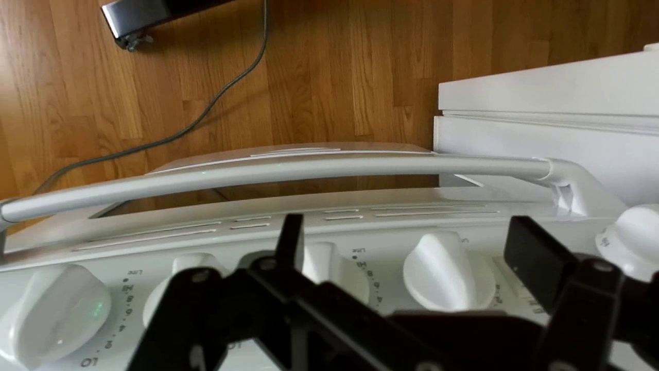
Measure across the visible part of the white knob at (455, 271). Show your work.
Actual span ≈ 5.1 cm
Opposite edges: (403, 271), (493, 271)
Span in the image = 493 − 403 = 90 px
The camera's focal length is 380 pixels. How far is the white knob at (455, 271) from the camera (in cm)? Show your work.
Distance from the camera = focal length × actual span ÷ span in the image = 380 × 5.1 ÷ 90 = 21.5 cm
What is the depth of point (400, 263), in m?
0.239
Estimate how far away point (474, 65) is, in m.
1.082
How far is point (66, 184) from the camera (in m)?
1.041
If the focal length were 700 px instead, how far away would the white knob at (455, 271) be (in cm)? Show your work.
Distance from the camera = focal length × actual span ÷ span in the image = 700 × 5.1 ÷ 90 = 39.7 cm
